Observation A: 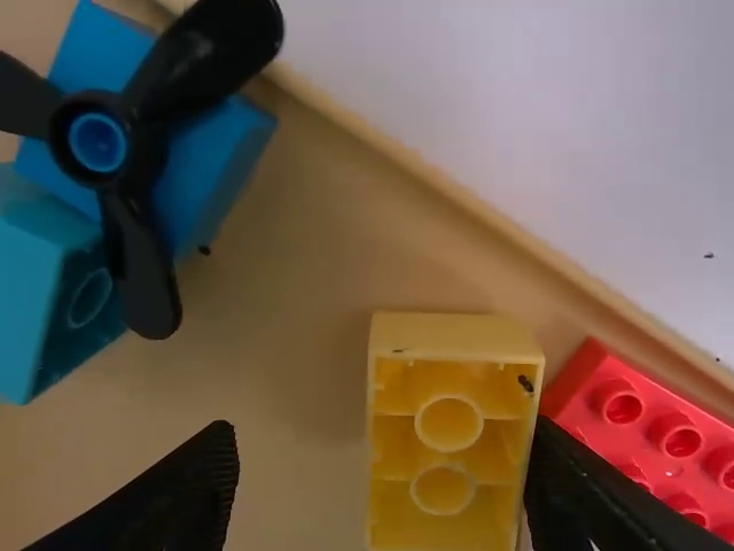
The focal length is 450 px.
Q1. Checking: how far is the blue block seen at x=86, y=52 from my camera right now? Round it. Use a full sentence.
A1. The estimated depth of the blue block seen at x=86, y=52 from the camera is 7 cm.

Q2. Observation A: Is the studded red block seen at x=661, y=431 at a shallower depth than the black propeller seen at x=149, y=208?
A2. No

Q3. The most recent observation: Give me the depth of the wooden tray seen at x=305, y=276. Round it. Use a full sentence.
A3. The camera's distance to the wooden tray seen at x=305, y=276 comes out to 10 cm.

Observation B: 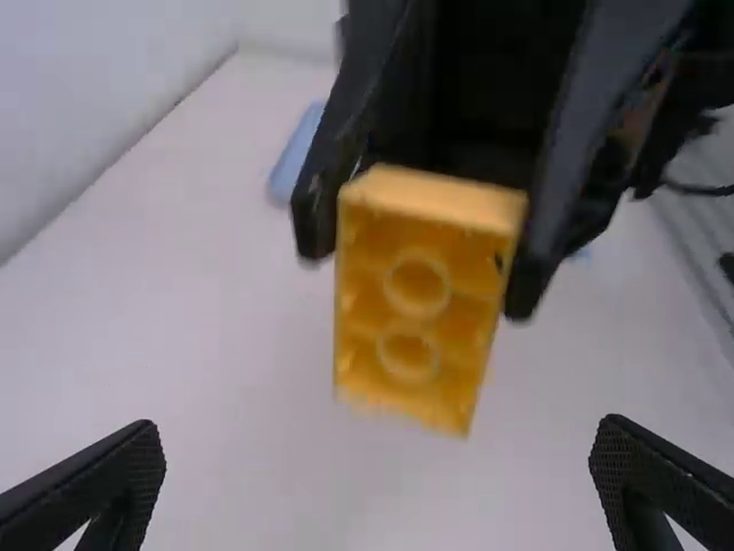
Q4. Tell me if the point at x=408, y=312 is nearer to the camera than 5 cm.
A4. No

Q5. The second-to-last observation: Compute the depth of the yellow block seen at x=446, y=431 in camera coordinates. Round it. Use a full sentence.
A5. The yellow block seen at x=446, y=431 is at a depth of 9 cm.

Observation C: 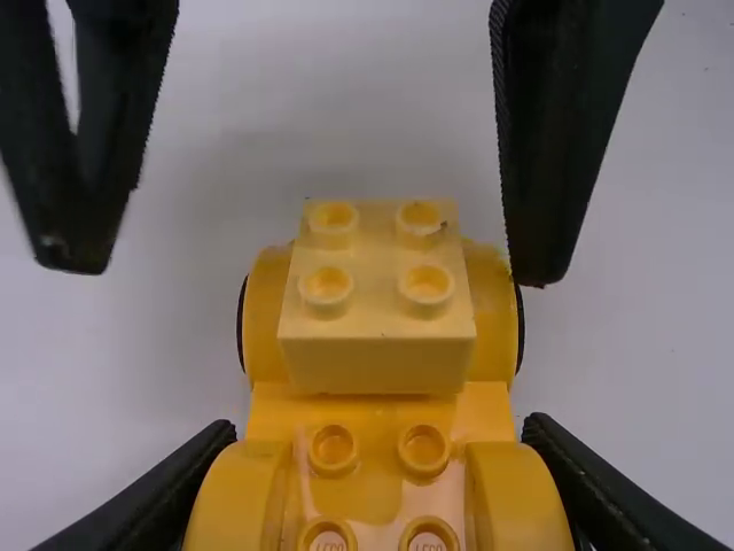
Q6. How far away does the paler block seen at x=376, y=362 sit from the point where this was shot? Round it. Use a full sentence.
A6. The camera's distance to the paler block seen at x=376, y=362 comes out to 8 cm.

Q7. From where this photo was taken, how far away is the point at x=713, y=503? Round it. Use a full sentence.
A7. The distance from the camera to the point at x=713, y=503 is 9 cm.

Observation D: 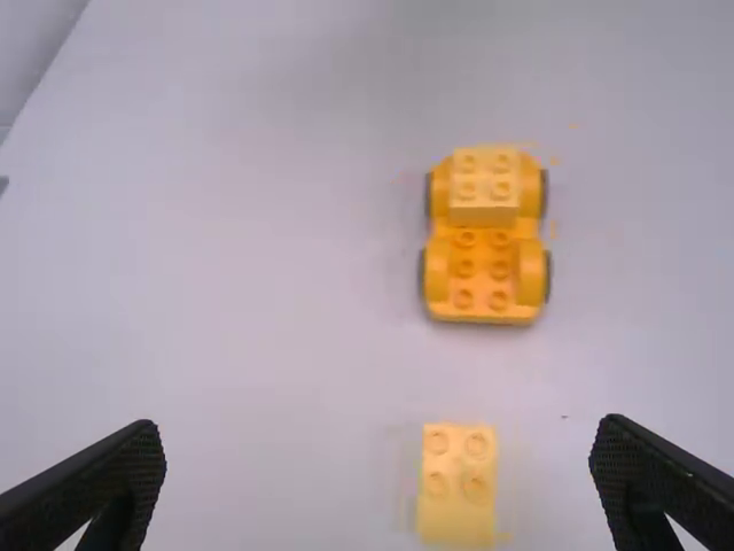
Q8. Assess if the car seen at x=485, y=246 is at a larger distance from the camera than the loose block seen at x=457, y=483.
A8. Yes

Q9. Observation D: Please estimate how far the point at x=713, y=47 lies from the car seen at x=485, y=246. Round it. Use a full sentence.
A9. The direct distance between the point at x=713, y=47 and the car seen at x=485, y=246 works out to 20 cm.

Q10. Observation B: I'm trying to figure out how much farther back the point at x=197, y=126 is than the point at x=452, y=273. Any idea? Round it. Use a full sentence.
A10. Measured from the camera, the point at x=197, y=126 sits behind the point at x=452, y=273 by 54 cm.

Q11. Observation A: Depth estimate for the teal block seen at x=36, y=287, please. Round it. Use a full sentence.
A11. Looking through the camera, the teal block seen at x=36, y=287 is about 7 cm away.

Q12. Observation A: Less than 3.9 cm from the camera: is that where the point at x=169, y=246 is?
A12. No

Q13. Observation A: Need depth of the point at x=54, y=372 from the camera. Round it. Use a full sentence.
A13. Measured from the camera, the point at x=54, y=372 is 9 cm away.

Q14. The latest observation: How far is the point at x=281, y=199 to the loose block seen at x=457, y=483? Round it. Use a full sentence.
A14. The straight-line distance between the point at x=281, y=199 and the loose block seen at x=457, y=483 is 20 cm.

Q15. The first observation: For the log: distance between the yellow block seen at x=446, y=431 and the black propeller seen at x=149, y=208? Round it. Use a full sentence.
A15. Going straight from the yellow block seen at x=446, y=431 to the black propeller seen at x=149, y=208 covers 7 cm.

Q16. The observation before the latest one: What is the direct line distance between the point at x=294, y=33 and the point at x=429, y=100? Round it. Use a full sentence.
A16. The actual distance between the point at x=294, y=33 and the point at x=429, y=100 is close to 10 cm.

